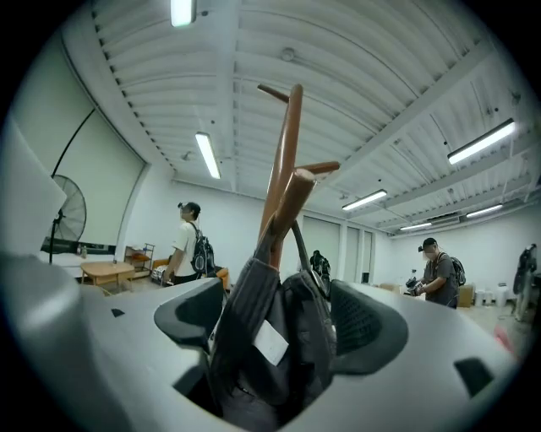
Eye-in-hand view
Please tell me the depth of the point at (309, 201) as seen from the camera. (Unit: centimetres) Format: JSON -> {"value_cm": 422}
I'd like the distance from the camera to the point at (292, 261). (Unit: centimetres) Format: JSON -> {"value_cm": 451}
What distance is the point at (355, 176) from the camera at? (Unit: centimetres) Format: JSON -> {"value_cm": 262}
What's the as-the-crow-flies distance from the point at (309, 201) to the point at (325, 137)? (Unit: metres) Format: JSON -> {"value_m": 2.53}
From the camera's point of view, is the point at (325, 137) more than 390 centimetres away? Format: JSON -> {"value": false}
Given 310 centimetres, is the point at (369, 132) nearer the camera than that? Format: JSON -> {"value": true}
